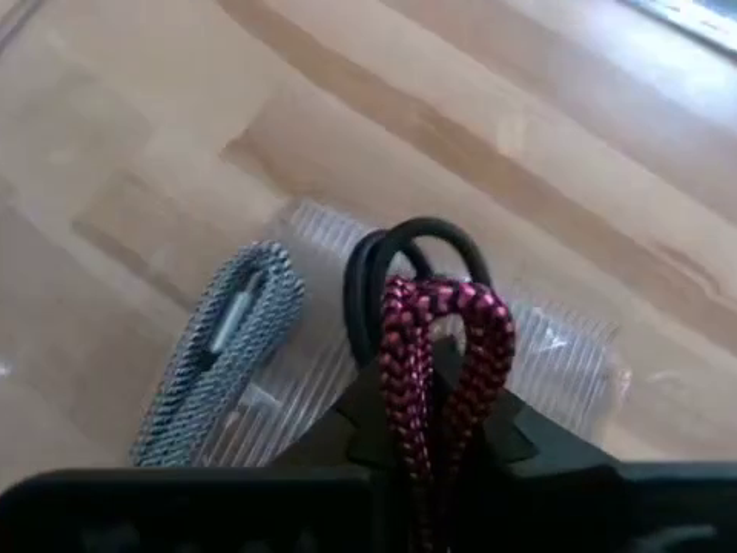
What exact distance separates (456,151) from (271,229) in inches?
2.75

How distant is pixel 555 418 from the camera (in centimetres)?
15.5

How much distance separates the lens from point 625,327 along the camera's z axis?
0.164m

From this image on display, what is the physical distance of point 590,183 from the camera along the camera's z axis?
6.88 inches

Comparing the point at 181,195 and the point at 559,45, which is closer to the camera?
the point at 181,195

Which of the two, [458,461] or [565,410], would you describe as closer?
[458,461]

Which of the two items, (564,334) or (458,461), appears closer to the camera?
(458,461)

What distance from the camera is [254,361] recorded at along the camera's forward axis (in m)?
0.144

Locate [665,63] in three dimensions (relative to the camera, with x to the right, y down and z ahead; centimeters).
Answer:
(11.4, -8.2, 18.8)

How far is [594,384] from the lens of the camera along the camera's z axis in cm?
15.9

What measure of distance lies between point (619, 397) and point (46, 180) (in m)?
0.198

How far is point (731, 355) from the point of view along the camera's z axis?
0.540ft

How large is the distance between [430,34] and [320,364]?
0.416ft

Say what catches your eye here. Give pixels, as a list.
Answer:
- black cable (409,252)

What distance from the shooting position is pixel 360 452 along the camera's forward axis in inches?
2.37

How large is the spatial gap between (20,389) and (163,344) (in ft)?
0.139

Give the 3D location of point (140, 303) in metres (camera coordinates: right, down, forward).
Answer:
(-0.071, 0.008, 0.154)

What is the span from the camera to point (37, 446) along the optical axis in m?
0.143
